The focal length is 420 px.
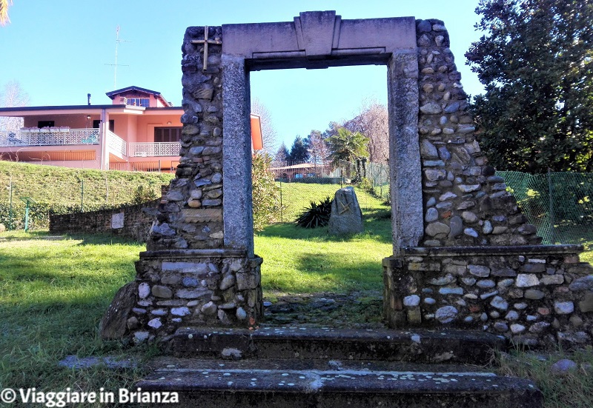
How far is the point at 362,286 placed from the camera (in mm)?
6422

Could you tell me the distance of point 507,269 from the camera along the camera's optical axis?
3.78m

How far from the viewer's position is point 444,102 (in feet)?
13.3

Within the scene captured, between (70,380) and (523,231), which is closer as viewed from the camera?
(70,380)

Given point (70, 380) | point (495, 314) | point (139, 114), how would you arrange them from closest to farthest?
1. point (70, 380)
2. point (495, 314)
3. point (139, 114)

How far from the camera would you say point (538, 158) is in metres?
9.40

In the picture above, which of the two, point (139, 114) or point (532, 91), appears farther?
point (139, 114)

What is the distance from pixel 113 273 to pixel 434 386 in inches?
212

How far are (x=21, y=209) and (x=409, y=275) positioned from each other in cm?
1492

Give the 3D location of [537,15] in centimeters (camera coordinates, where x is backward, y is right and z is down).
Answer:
(-960, 554, -435)

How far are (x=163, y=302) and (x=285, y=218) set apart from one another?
12632 millimetres

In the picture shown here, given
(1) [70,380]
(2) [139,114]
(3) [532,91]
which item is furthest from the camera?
(2) [139,114]

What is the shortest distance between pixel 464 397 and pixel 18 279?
623 centimetres

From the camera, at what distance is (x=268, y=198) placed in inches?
520

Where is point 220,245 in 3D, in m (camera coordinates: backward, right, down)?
(-4.09, -0.75, 0.41)

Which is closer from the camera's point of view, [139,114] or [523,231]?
[523,231]

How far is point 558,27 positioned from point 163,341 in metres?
10.4

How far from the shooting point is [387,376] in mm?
3119

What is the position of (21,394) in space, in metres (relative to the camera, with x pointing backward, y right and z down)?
(-2.97, -1.96, 1.36)

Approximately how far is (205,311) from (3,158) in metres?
22.5

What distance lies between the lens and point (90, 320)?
172 inches

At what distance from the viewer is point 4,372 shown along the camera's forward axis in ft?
10.5

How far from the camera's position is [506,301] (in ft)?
12.3
